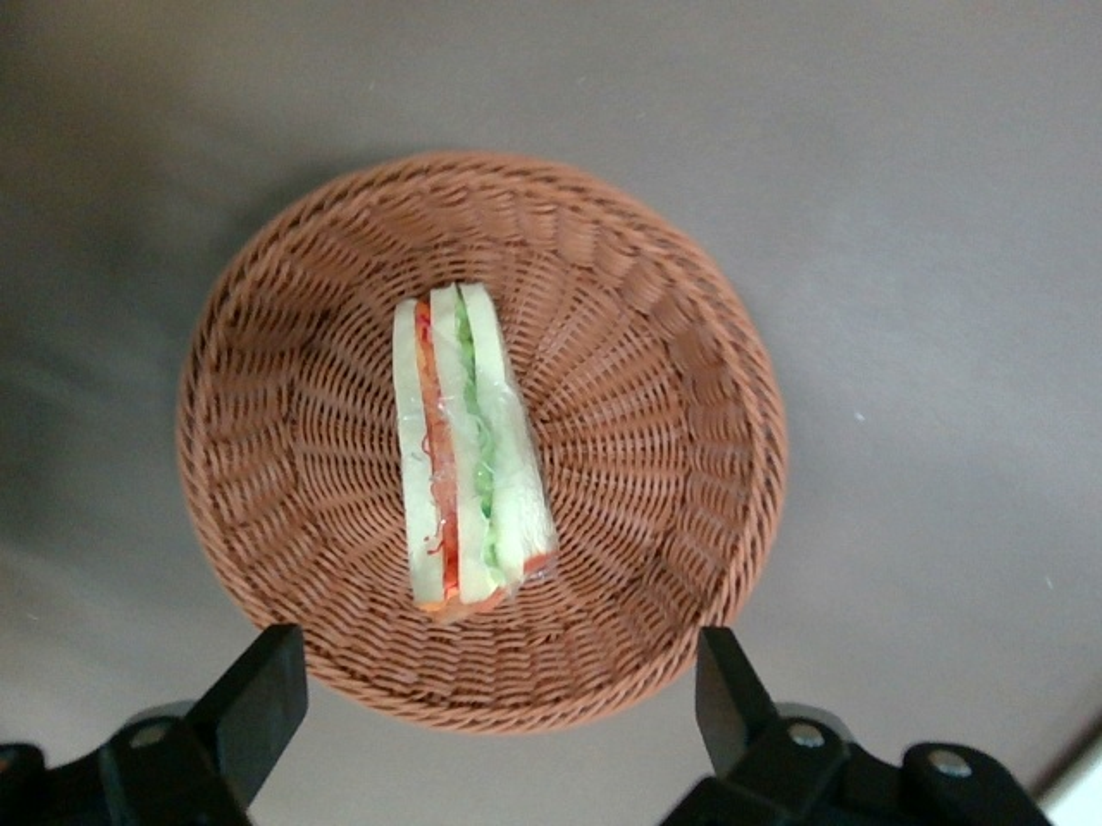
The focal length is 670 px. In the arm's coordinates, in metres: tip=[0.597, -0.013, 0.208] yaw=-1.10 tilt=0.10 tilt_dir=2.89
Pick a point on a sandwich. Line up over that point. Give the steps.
Sandwich: pixel (479, 529)
Spot straight below the gripper: (541, 490)
Offset right in the picture ≈ -0.022 m
Offset up in the picture ≈ -0.009 m
Picture right, in the arm's axes = (cos(yaw), sin(yaw)) = (cos(-1.10), sin(-1.10)) = (0.454, -0.891)
Picture up, in the arm's axes = (-sin(yaw), cos(yaw)) = (0.891, 0.454)
Move = offset right × picture right + offset up × picture up = -0.022 × (0.454, -0.891) + (-0.009) × (0.891, 0.454) = (-0.018, 0.016) m
New position = tip + move = (0.597, -0.013) + (-0.018, 0.016) = (0.579, 0.003) m
Length of the move = √((-0.018)² + 0.016²) = 0.024 m
Lined up before the move (within 0.02 m)? 0.024 ≥ 0.02, so no
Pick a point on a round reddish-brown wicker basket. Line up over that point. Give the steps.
Round reddish-brown wicker basket: pixel (641, 362)
Spot straight below the gripper: (541, 490)
Offset right in the picture ≈ 0.044 m
Offset up in the picture ≈ 0.037 m
Picture right, in the arm's axes = (cos(yaw), sin(yaw)) = (cos(-1.10), sin(-1.10)) = (0.454, -0.891)
Picture up, in the arm's axes = (-sin(yaw), cos(yaw)) = (0.891, 0.454)
Move = offset right × picture right + offset up × picture up = 0.044 × (0.454, -0.891) + 0.037 × (0.891, 0.454) = (0.053, -0.022) m
New position = tip + move = (0.597, -0.013) + (0.053, -0.022) = (0.650, -0.035) m
Length of the move = √(0.053² + (-0.022)²) = 0.057 m
Lined up before the move (within 0.02 m)? 0.057 ≥ 0.02, so no
